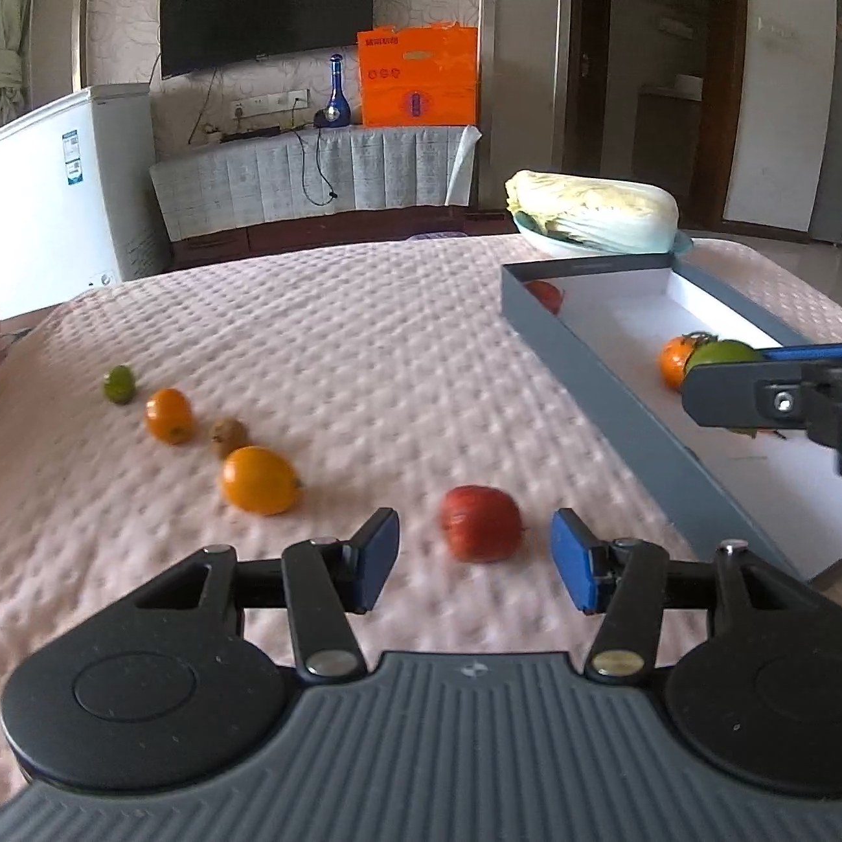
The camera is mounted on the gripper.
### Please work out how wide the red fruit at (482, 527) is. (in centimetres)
My estimate is 3.3 cm.

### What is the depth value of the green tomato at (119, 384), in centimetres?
It's about 26.9 cm away.

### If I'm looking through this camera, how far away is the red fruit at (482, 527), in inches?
It's roughly 7.2 in from the lens.

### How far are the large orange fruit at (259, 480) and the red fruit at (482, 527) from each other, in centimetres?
Estimated: 10.3 cm.

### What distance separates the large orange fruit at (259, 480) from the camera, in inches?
7.9 in, roughly.

